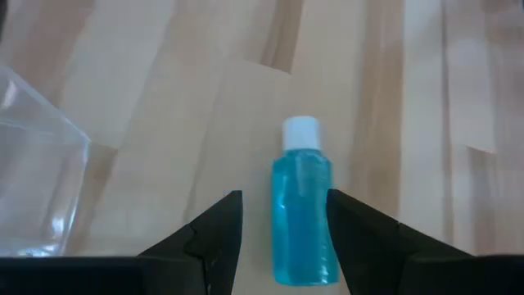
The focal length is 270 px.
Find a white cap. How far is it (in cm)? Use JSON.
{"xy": [300, 128], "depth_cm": 15.3}
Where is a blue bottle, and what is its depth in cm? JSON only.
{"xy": [304, 256], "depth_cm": 12.9}
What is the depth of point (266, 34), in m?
0.189
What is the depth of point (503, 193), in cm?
19.8
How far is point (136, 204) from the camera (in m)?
0.139
